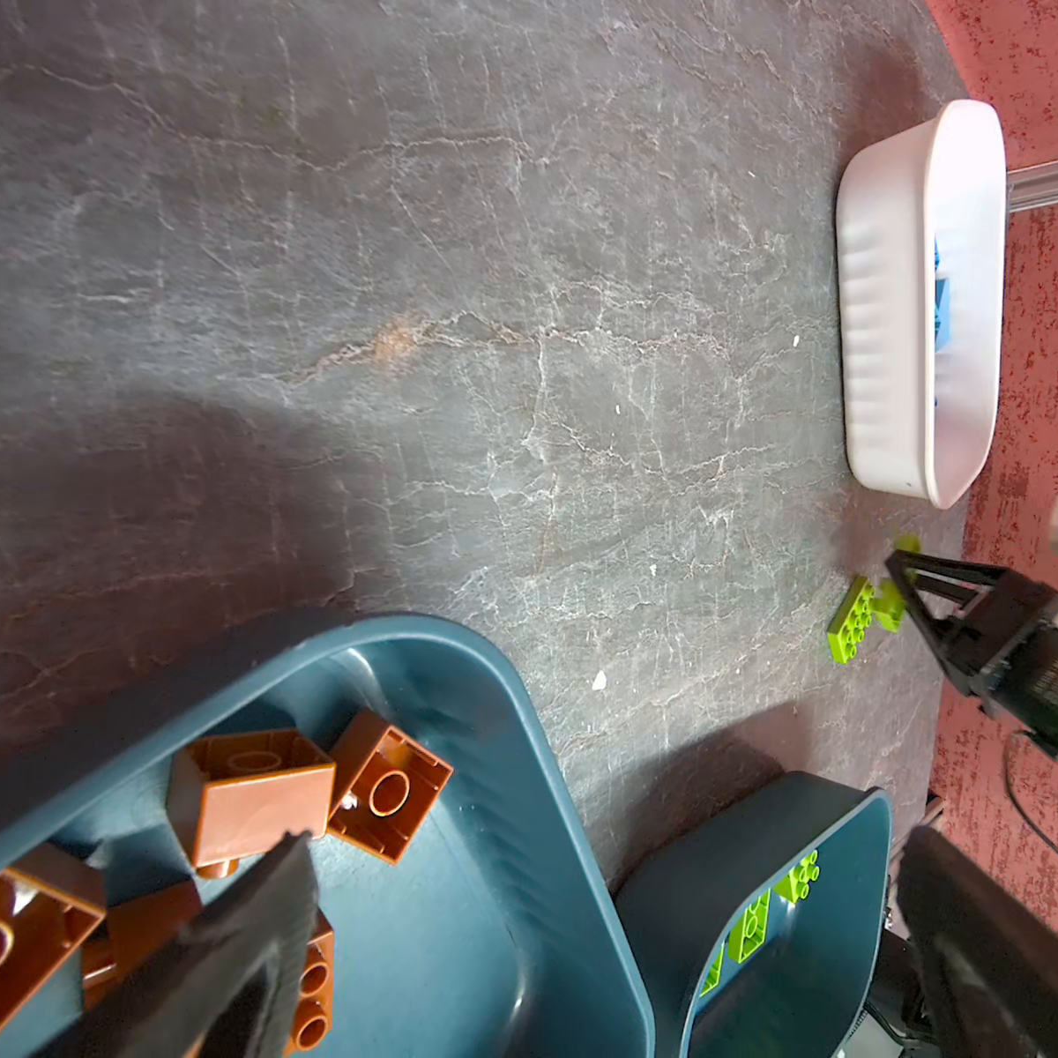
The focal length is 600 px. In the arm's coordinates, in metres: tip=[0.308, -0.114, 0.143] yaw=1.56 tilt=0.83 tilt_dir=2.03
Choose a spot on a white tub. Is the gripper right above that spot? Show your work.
White tub: at (923, 192)
Spot straight below the gripper: (305, 659)
Gap right in the picture ≈ 0.329 m
Gap up in the picture ≈ 0.199 m
Picture right, in the arm's axes = (cos(yaw), sin(yaw)) = (cos(1.56), sin(1.56)) = (0.011, 1.000)
Picture up, in the arm's axes = (-sin(yaw), cos(yaw)) = (-1.000, 0.011)
Move = gap right × picture right + gap up × picture up = 0.329 × (0.011, 1.000) + 0.199 × (-1.000, 0.011) = (-0.195, 0.331) m
Target = tip + move = (0.308, -0.114) + (-0.195, 0.331) = (0.113, 0.217) m
Distance to move = √((-0.195)² + 0.331²) = 0.384 m
Lined up (within 0.02 m)? 0.384 ≥ 0.02, so no
